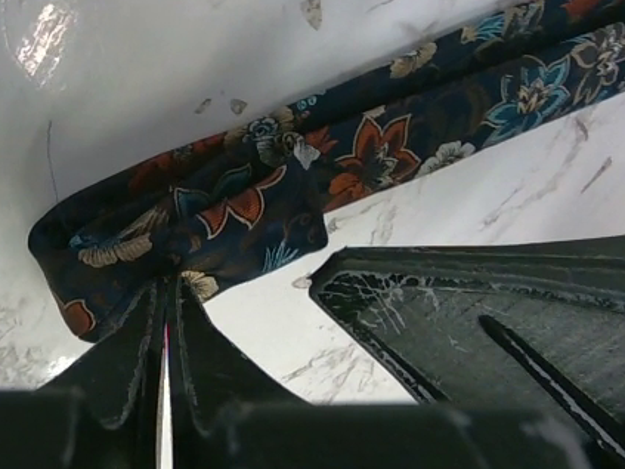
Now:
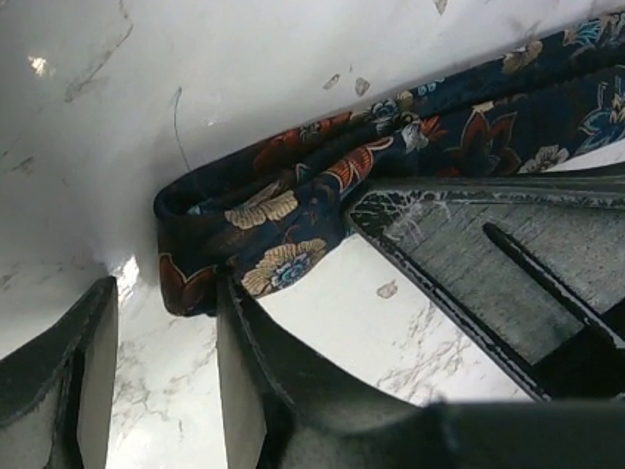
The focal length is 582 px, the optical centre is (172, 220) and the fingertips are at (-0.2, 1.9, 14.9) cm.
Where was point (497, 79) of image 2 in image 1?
[387, 84]
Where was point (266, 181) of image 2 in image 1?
[145, 203]
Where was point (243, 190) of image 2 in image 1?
[120, 210]
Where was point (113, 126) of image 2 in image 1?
out of view
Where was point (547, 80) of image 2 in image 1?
[445, 79]
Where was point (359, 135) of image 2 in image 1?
[240, 153]
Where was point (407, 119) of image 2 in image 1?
[289, 139]
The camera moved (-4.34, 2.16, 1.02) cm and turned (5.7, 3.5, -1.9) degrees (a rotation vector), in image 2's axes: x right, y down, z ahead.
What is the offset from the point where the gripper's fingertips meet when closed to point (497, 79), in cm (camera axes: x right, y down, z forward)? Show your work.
Same point in image 1: (387, 84)
Lens distortion: small
With the camera's turn undone = (387, 84) rotated by (-5.7, -3.5, 1.9) degrees = (347, 152)
Parallax in x = 347 - 497 = -150 px
Pixels from centre = 347 - 172 = 175 px
Depth = (focal length · move right - pixels from centre · move ahead) / parallax = (582 · (-4.34) - 175 · 1.02) / (-150) = (-2525.88 - 178.5) / (-150) = -2704.38 / (-150) = 18.0 cm
Right of the camera = (x - centre x) · depth / focal length = (497 - 172) · 18.0 / 582 = 10.1 cm
Down from the camera = (y - centre y) · depth / focal length = (79 - 220) · 18.0 / 582 = -4.4 cm
Offset = (right, down, depth) - fingertips = (10.1, -4.4, 18.0) - (-0.2, 1.9, 14.9) = (10.3, -6.3, 3.1) cm
Between the fingers? no
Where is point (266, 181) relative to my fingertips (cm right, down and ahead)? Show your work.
Same point in image 1: (145, 203)
Lens distortion: small
With the camera's turn undone = (145, 203) rotated by (-5.7, -3.5, 1.9) degrees = (109, 260)
Parallax in x = 109 - 266 = -157 px
Pixels from centre = 109 - 172 = -63 px
Depth = (focal length · move right - pixels from centre · move ahead) / parallax = (582 · (-4.34) - (-63) · 1.02) / (-157) = (-2525.88 - (-64.26)) / (-157) = -2461.62 / (-157) = 15.7 cm
Right of the camera = (x - centre x) · depth / focal length = (266 - 172) · 15.7 / 582 = 2.5 cm
Down from the camera = (y - centre y) · depth / focal length = (181 - 220) · 15.7 / 582 = -1.1 cm
Offset = (right, down, depth) - fingertips = (2.5, -1.1, 15.7) - (-0.2, 1.9, 14.9) = (2.7, -3.0, 0.8) cm
Between the fingers? no
